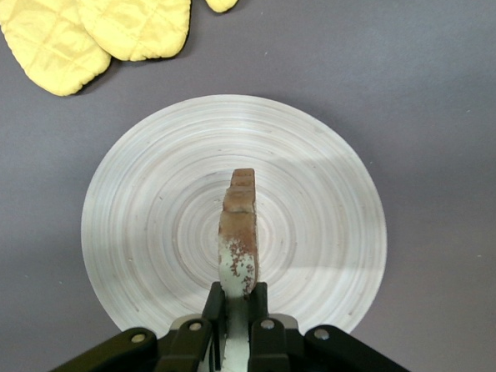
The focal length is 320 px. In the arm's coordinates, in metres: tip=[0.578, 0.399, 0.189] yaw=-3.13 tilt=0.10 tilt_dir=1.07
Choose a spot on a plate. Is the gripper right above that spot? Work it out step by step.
Plate: pixel (142, 223)
Where the gripper would land: (239, 299)
Error right in the picture: about -0.116 m
Error up in the picture: about -0.015 m, after correcting for the viewing angle (in raw pixels, the point is above the landing spot)
Picture right, in the arm's axes = (cos(yaw), sin(yaw)) = (cos(-3.13), sin(-3.13)) = (-1.000, -0.012)
Picture up, in the arm's axes = (-sin(yaw), cos(yaw)) = (0.012, -1.000)
Move = error right * picture right + error up * picture up = -0.116 * (-1.000, -0.012) + (-0.015) * (0.012, -1.000) = (0.116, 0.016) m
Target = tip + move = (0.578, 0.399) + (0.116, 0.016) = (0.694, 0.415) m
Length of the move = sqrt(0.116^2 + 0.016^2) = 0.117 m
Lined up (within 0.02 m)? 0.117 >= 0.02, so no
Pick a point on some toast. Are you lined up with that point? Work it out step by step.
Toast: pixel (239, 232)
Where the gripper would land: (239, 299)
Error right in the picture: about 0.002 m
Error up in the picture: about 0.041 m
Picture right, in the arm's axes = (cos(yaw), sin(yaw)) = (cos(-3.13), sin(-3.13)) = (-1.000, -0.012)
Picture up, in the arm's axes = (-sin(yaw), cos(yaw)) = (0.012, -1.000)
Move = error right * picture right + error up * picture up = 0.002 * (-1.000, -0.012) + 0.041 * (0.012, -1.000) = (-0.002, -0.041) m
Target = tip + move = (0.578, 0.399) + (-0.002, -0.041) = (0.576, 0.358) m
Length of the move = sqrt((-0.002)^2 + (-0.041)^2) = 0.041 m
Lined up (within 0.02 m)? 0.041 >= 0.02, so no
